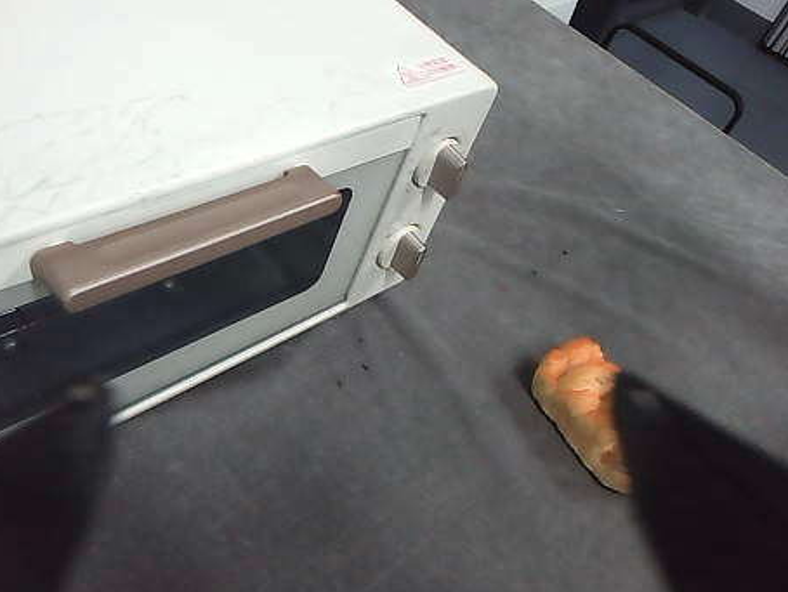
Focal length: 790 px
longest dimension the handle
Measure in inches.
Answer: around 5.3 inches
